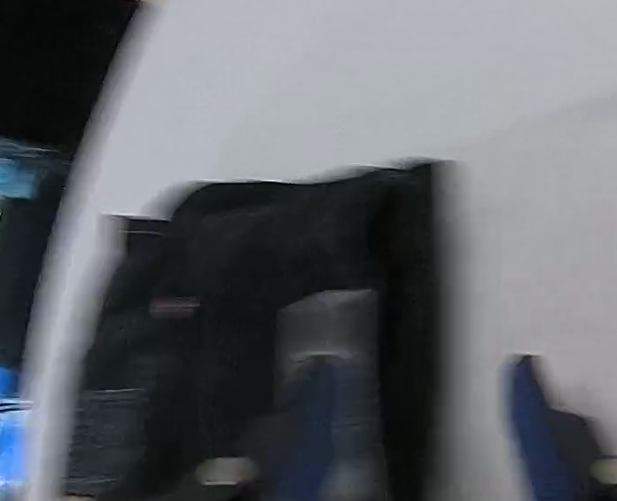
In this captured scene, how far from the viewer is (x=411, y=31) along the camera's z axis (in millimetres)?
279

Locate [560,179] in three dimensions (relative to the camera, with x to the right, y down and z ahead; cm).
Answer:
(9.0, -2.5, 18.2)

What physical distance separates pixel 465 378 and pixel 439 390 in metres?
0.012

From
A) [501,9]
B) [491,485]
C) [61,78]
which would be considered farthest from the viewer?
[61,78]

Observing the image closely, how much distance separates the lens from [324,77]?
324 mm

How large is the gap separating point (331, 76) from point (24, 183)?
1.717 m

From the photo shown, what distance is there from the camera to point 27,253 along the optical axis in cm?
166.0

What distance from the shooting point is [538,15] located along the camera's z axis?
8.46 inches

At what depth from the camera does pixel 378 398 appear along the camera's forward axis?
7.63 inches

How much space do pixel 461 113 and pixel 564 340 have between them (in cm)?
11.5

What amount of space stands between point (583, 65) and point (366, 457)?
0.564ft

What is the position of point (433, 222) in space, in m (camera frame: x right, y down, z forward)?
(0.049, -0.011, 0.212)

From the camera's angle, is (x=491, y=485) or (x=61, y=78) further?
(x=61, y=78)

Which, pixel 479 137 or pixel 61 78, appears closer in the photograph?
pixel 479 137

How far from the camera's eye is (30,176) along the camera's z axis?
5.636 ft

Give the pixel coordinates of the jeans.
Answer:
(275, 285)

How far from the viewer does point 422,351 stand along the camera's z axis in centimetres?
19.4

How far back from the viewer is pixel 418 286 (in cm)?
20.2
